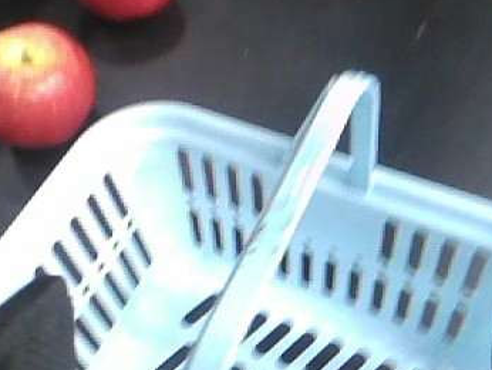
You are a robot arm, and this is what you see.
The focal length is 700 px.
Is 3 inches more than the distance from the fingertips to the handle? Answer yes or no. No
